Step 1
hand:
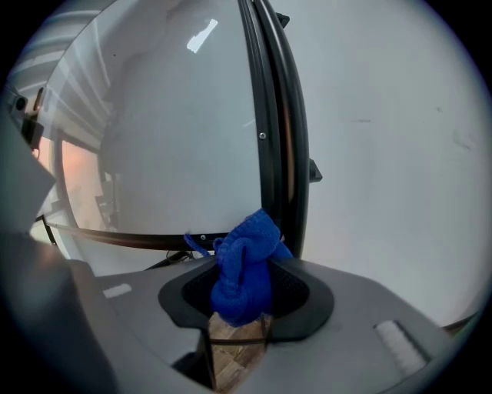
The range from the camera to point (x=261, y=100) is 3 in.
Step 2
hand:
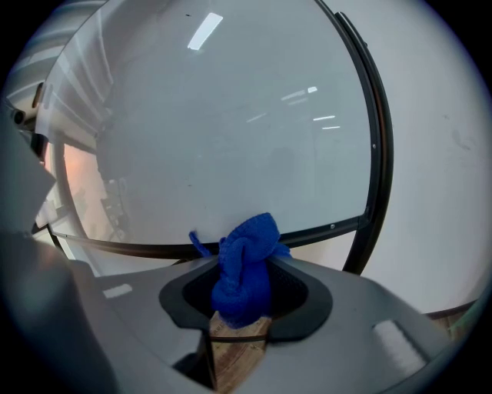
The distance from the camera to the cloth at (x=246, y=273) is 3 in.
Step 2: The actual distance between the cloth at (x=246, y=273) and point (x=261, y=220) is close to 2 in.
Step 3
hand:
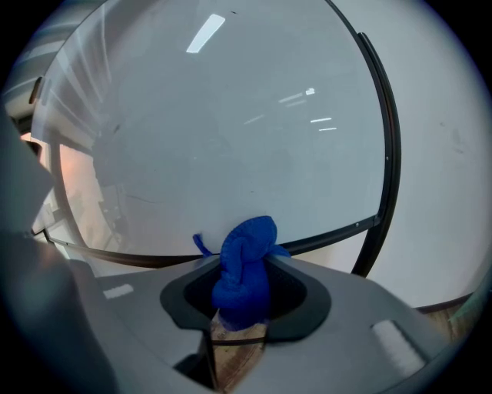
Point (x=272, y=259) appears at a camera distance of 4 in.
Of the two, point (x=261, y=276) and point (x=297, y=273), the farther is point (x=261, y=276).
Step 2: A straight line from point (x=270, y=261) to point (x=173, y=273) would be 3 in long.
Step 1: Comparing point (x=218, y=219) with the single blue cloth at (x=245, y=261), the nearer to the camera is the single blue cloth at (x=245, y=261).
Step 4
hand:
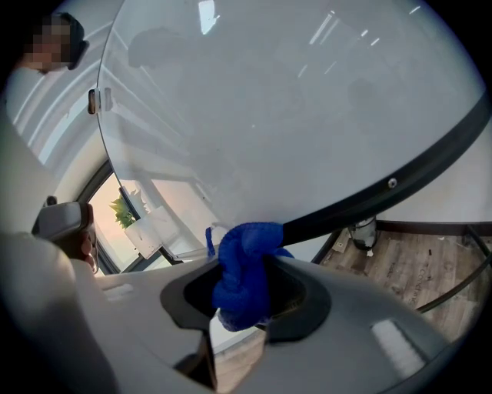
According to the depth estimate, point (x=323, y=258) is 30 in from the camera.
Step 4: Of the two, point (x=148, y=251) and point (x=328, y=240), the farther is point (x=328, y=240).
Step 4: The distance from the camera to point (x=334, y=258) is 28 in.
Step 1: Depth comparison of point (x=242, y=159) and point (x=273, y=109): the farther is point (x=242, y=159).
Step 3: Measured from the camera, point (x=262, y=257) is 4 in away.
